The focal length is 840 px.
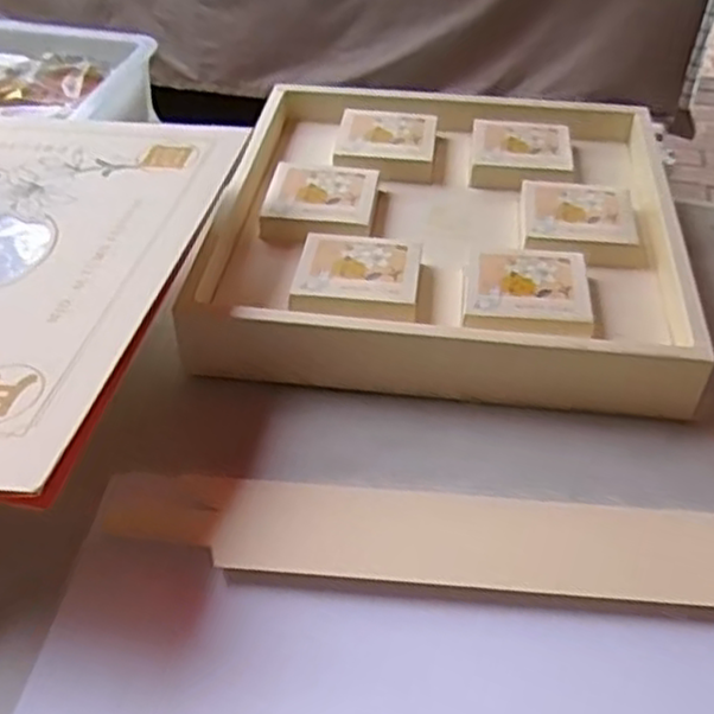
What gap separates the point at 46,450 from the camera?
0.390 meters

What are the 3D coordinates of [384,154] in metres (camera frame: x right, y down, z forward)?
(0.024, -0.176, 0.741)

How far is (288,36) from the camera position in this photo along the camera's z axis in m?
2.362

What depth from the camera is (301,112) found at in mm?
825

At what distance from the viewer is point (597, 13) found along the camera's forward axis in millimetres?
2070

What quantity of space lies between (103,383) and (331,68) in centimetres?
211.6

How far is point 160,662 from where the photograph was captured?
432mm

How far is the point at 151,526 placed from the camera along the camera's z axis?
1.604 ft

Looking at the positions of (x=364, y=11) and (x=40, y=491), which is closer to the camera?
(x=40, y=491)

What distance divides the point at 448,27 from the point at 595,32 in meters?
0.376

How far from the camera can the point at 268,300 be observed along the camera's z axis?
2.060 feet

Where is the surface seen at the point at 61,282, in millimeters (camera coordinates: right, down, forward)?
(-174, -43, 500)

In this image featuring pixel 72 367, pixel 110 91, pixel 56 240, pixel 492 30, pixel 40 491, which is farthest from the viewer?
pixel 492 30

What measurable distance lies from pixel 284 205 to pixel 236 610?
331 mm

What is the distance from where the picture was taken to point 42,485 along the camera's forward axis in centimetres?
37.9

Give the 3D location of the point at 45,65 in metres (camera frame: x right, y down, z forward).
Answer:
(-0.290, -0.272, 0.801)

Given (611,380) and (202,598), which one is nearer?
(202,598)

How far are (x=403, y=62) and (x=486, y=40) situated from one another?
0.763 feet

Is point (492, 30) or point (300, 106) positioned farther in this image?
point (492, 30)

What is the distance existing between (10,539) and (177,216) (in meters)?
0.222

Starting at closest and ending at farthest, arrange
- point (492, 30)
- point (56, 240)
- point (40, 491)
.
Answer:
point (40, 491)
point (56, 240)
point (492, 30)

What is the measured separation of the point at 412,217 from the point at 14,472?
0.410 meters

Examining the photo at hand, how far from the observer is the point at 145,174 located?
0.595 meters
